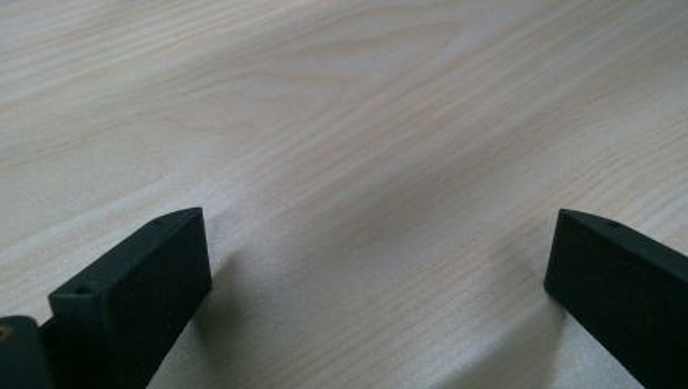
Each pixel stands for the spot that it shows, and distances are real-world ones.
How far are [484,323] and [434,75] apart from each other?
0.106 meters

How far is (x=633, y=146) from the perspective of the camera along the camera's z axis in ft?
0.465

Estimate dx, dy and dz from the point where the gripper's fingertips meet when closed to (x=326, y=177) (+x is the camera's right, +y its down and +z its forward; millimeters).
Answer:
(-16, -14, 22)

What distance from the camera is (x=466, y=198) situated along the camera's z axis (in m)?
0.130

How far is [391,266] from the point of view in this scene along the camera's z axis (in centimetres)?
11.8

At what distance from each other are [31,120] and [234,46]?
0.296ft

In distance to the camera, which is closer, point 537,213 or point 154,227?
point 154,227

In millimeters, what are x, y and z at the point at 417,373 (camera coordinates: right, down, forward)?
(21, 52, 102)

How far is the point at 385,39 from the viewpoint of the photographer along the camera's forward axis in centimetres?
17.0

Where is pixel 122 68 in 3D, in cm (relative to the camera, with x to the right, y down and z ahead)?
(-10.2, -5.8, 16.0)

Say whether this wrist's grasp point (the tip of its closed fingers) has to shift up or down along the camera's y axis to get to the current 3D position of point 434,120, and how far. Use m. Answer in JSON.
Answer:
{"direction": "up", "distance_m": 0.039}

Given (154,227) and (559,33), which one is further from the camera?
(559,33)

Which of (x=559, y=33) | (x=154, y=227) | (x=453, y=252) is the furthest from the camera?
(x=559, y=33)

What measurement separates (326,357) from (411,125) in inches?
3.71

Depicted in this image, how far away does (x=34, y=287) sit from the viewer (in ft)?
0.368

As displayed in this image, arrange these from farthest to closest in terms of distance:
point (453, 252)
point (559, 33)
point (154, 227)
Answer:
point (559, 33) → point (453, 252) → point (154, 227)

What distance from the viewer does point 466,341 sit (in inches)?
4.21

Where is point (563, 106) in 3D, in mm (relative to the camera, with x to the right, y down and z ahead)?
(95, -39, 152)

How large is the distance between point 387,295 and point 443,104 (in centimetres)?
8.6

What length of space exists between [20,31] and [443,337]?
0.772 ft

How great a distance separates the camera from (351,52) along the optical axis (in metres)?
0.167

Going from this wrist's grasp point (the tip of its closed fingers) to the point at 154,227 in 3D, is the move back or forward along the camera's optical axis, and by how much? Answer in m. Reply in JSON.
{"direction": "back", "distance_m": 0.034}

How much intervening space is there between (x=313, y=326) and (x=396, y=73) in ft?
0.370

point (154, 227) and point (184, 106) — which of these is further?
point (184, 106)

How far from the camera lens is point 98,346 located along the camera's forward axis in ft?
0.192

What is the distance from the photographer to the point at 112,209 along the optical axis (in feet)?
0.409

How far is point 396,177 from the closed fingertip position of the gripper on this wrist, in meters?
0.028
